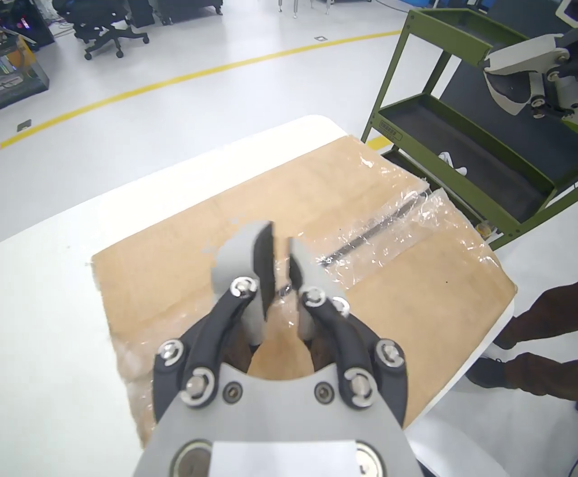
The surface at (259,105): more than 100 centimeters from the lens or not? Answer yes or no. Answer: Yes
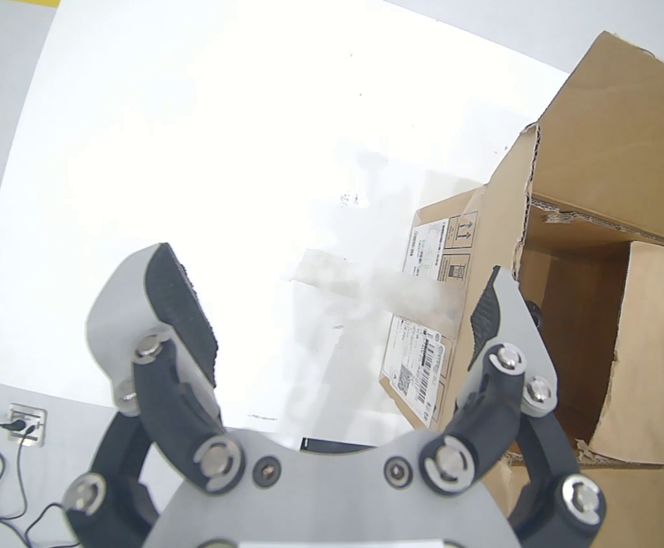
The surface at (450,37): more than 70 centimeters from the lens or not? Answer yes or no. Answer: No
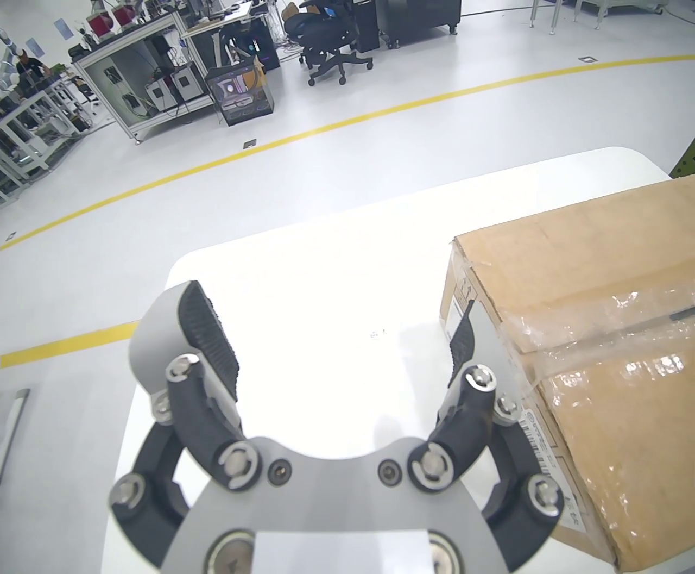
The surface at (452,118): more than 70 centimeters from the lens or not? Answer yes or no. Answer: Yes
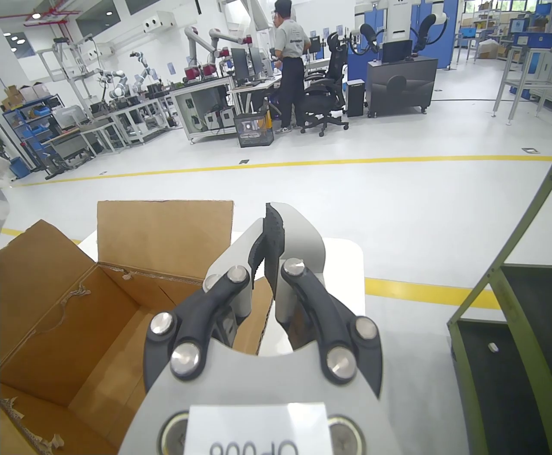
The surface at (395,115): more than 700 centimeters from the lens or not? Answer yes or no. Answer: No
